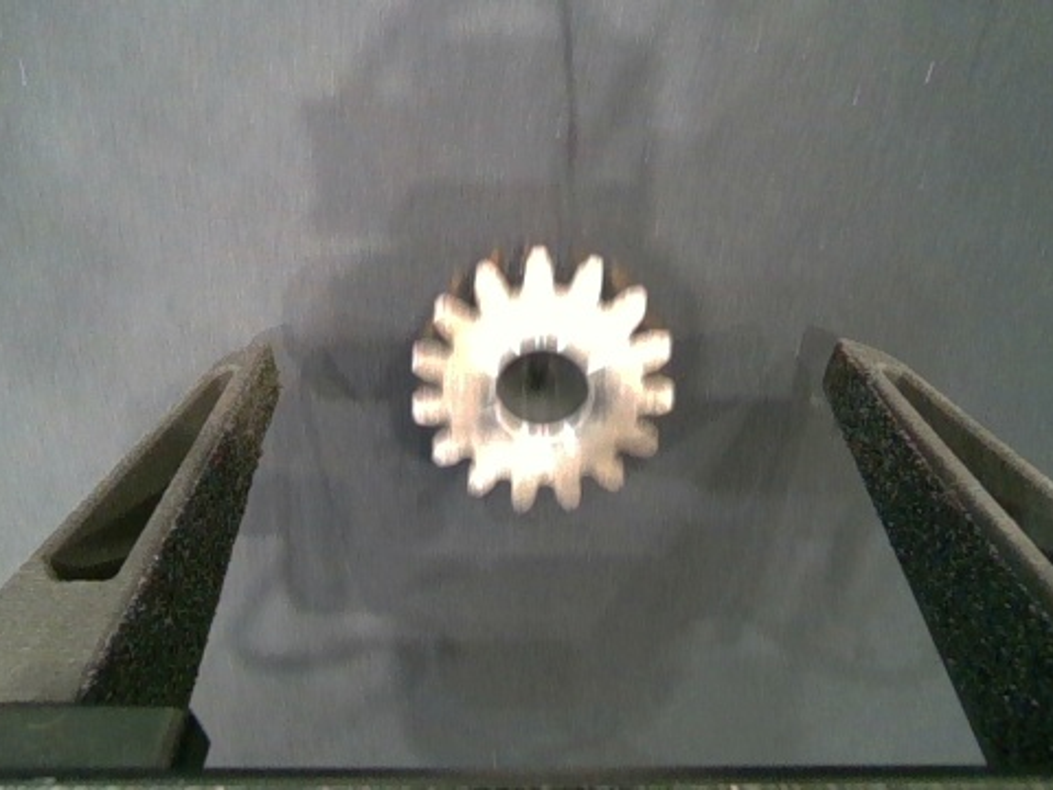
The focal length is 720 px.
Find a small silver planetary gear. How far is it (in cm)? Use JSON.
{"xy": [542, 396], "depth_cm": 13.6}
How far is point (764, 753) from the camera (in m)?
0.17
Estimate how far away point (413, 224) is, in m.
0.13
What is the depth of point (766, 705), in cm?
16.3
